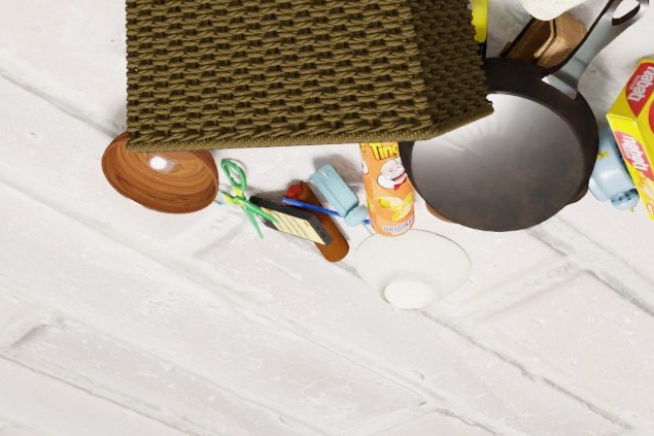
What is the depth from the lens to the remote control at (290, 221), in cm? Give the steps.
Edge pixels: (249, 199), (331, 242)
Actual size parallel to the image plane ~ 12.7 cm
Size in the image = sqrt((331 - 249)**2 + (242 - 199)**2) = 93 px
Focal length ~ 950 px
Depth = focal length * actual size / size in the image = 950 * 12.7 / 93 = 129.7 cm
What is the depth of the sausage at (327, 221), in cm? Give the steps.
Edge pixels: (292, 182), (342, 259)
Actual size parallel to the image plane ~ 12.9 cm
Size in the image = sqrt((342 - 292)**2 + (259 - 182)**2) = 92 px
Depth = focal length * actual size / size in the image = 950 * 12.9 / 92 = 133.2 cm
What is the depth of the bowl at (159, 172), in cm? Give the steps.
Edge pixels: (100, 162), (218, 189)
Actual size parallel to the image plane ~ 15.5 cm
Size in the image = sqrt((218 - 100)**2 + (189 - 162)**2) = 121 px
Depth = focal length * actual size / size in the image = 950 * 15.5 / 121 = 121.7 cm
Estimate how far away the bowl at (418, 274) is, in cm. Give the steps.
Edge pixels: (353, 266), (471, 266)
Actual size parallel to the image plane ~ 17.4 cm
Size in the image = 471 - 353 = 118 px
Depth = focal length * actual size / size in the image = 950 * 17.4 / 118 = 140.1 cm
